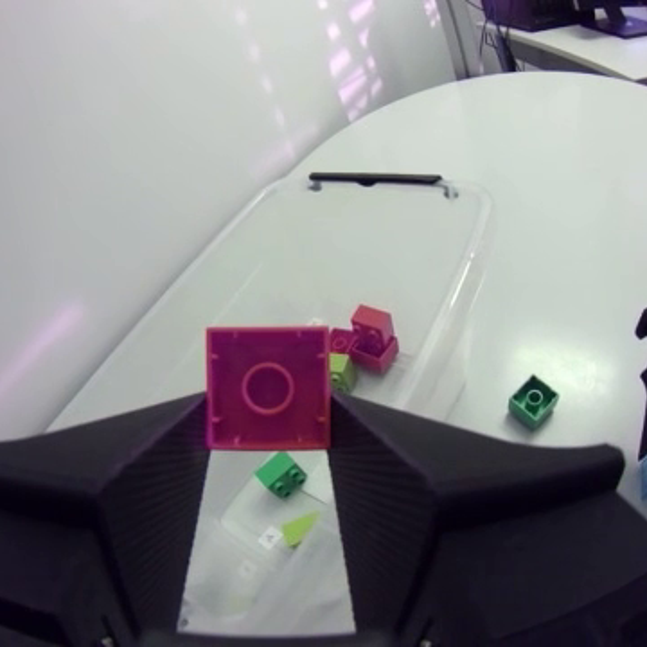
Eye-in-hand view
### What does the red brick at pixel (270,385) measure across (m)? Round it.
0.03 m

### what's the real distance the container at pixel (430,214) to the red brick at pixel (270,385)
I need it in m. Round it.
0.20 m

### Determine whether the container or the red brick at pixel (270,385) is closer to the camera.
the red brick

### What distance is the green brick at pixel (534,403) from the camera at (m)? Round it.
0.27 m

